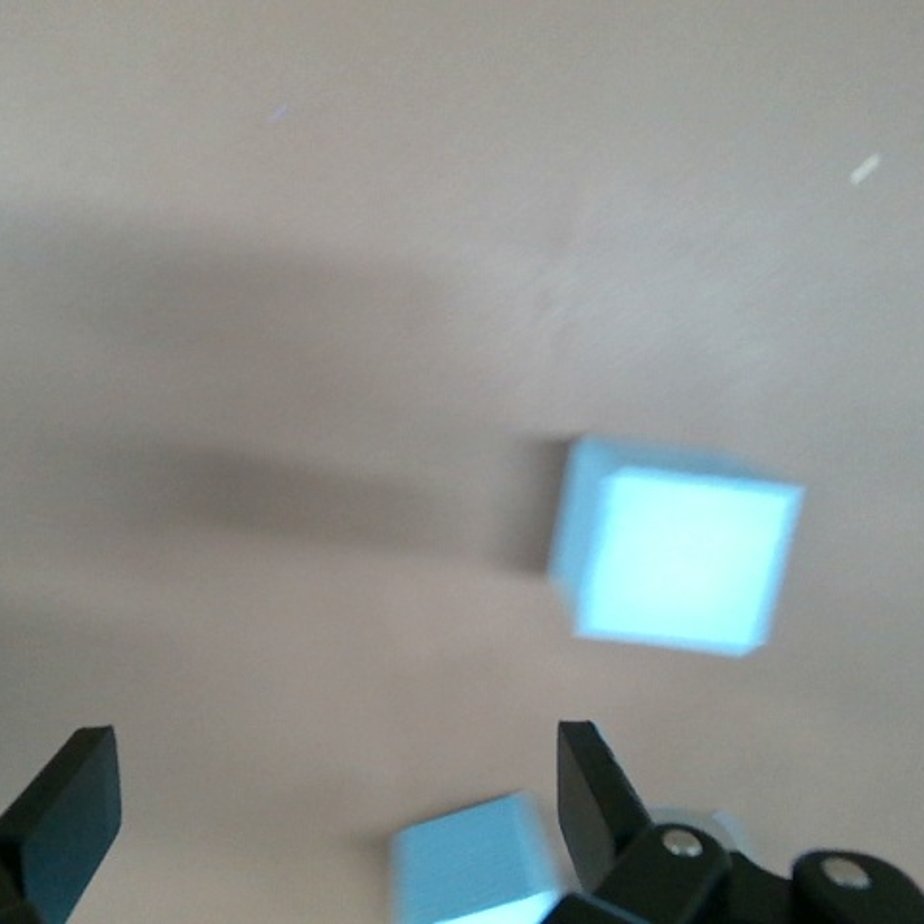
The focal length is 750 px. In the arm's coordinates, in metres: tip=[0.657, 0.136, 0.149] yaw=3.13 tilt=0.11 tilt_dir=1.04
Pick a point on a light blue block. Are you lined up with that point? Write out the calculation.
Light blue block: pixel (672, 538)
Going straight down, the gripper lands at: (377, 532)
Error right in the picture ≈ 0.105 m
Error up in the picture ≈ 0.013 m
Picture right, in the arm's axes = (cos(yaw), sin(yaw)) = (cos(3.13), sin(3.13)) = (-1.000, 0.012)
Picture up, in the arm's axes = (-sin(yaw), cos(yaw)) = (-0.012, -1.000)
Move = error right * picture right + error up * picture up = 0.105 * (-1.000, 0.012) + 0.013 * (-0.012, -1.000) = (-0.105, -0.012) m
Goal = tip + move = (0.657, 0.136) + (-0.105, -0.012) = (0.552, 0.124) m
Distance to move = sqrt((-0.105)^2 + (-0.012)^2) = 0.106 m
Lined up (within 0.02 m)? 0.106 >= 0.02, so no
